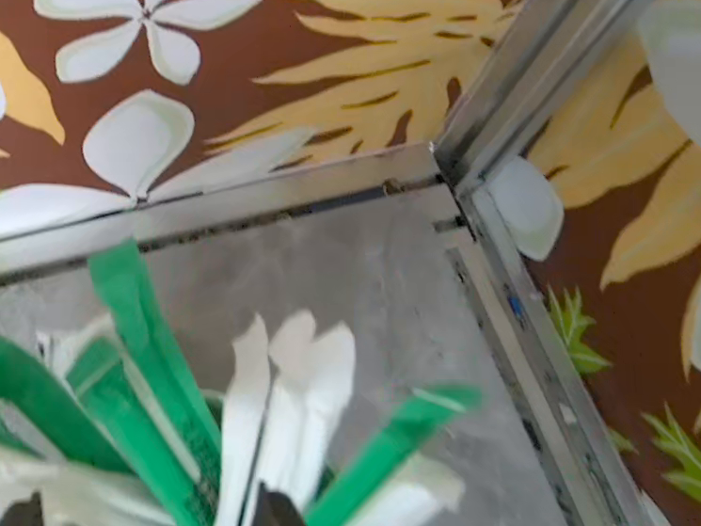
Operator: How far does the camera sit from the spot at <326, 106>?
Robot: Close to 0.383 m.
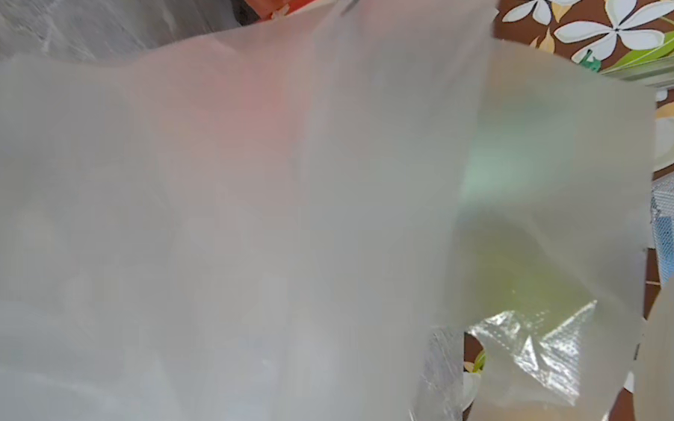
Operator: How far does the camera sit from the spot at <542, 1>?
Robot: Close to 0.666 m.
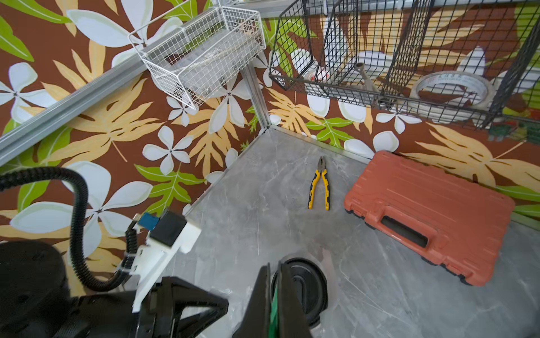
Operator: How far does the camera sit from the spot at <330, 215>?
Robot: Close to 0.515 m.
